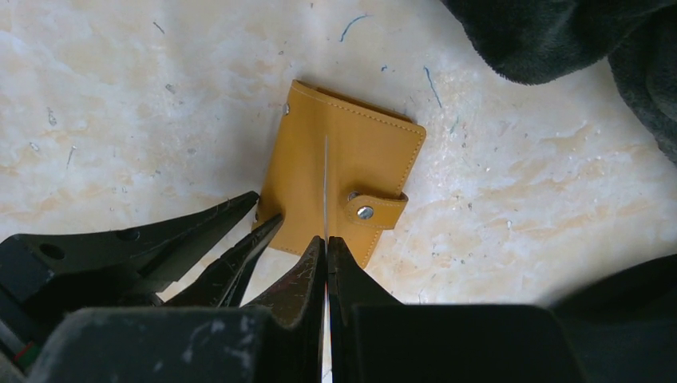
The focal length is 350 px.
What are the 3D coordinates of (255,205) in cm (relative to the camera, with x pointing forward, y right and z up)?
(22.3, -5.4, -0.8)

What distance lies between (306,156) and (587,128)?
16.4 centimetres

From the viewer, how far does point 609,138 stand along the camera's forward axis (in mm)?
200

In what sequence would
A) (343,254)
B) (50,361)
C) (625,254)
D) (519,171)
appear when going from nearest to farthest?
(50,361), (343,254), (519,171), (625,254)

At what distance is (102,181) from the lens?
0.22 meters

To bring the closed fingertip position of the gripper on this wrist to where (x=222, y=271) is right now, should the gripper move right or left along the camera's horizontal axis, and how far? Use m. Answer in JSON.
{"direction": "left", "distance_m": 0.050}

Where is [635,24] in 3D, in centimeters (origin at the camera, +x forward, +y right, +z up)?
(12.2, 10.6, 6.0)

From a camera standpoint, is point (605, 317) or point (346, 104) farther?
point (605, 317)

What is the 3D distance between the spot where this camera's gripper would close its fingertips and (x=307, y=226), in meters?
0.07

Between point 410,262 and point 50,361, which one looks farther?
point 410,262

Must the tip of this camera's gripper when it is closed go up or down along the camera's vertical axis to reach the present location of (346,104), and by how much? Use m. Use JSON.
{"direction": "up", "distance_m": 0.068}

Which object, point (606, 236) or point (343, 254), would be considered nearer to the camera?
point (343, 254)

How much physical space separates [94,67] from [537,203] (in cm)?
27.8

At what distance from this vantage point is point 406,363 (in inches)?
1.20

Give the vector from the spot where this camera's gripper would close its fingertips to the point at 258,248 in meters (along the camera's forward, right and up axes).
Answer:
(0.039, -0.040, -0.009)

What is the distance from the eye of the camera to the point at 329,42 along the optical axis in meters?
0.18

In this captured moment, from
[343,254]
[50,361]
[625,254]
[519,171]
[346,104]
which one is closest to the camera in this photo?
[50,361]

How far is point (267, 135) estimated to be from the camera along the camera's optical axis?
8.14 inches

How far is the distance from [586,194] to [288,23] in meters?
0.21

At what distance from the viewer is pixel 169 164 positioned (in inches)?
8.53

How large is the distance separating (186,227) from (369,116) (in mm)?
110

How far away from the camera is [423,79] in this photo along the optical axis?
191mm

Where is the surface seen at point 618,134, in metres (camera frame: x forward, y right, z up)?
(0.199, 0.163, 0.035)

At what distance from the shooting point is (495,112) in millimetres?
196

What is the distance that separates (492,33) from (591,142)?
116 millimetres

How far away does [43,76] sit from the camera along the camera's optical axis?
0.20 m

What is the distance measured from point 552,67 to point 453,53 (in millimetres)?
57
